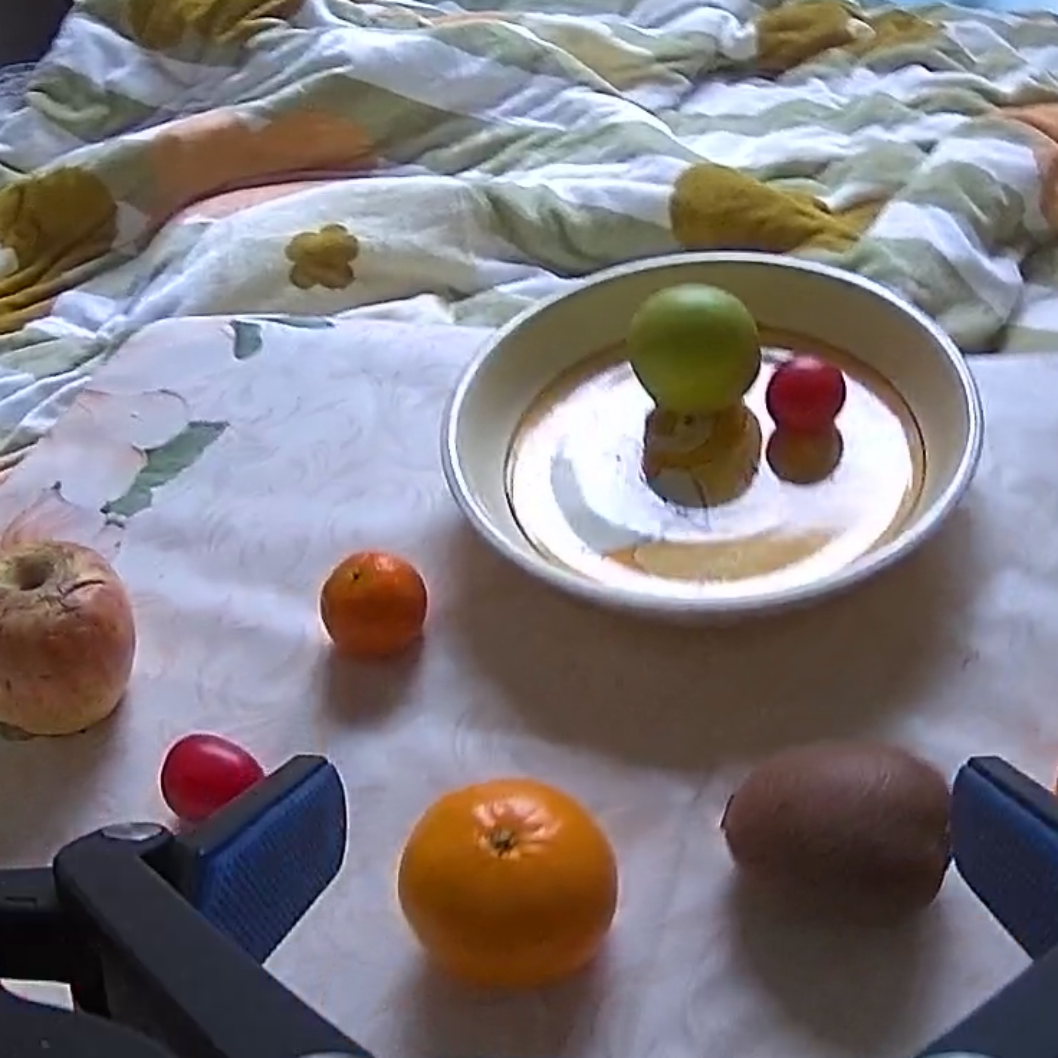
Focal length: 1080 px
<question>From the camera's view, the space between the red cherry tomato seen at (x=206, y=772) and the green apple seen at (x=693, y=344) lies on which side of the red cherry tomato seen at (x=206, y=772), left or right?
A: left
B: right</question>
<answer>B</answer>
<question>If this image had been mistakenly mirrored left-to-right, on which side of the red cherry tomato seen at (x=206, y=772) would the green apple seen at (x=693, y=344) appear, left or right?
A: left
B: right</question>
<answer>A</answer>
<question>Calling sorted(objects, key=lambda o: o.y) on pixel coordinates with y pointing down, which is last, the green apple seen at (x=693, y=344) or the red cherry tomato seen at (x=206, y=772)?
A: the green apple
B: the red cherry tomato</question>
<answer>B</answer>
